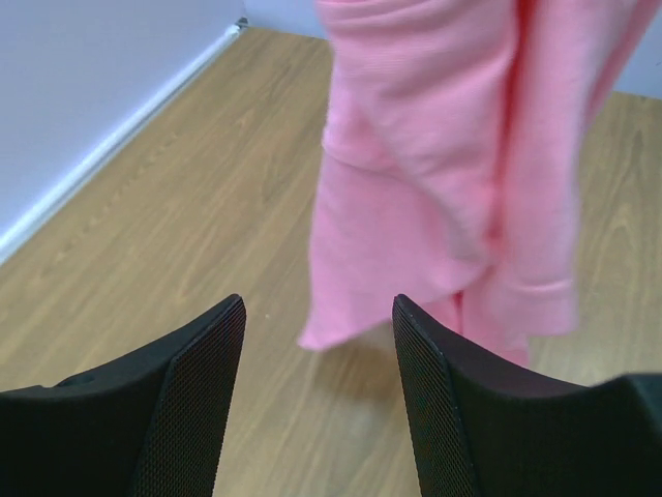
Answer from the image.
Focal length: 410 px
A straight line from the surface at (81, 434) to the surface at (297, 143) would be 476 millimeters long.
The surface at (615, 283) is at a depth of 348 millimeters.
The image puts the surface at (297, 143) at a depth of 501 millimeters.
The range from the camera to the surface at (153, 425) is 73 millimeters.
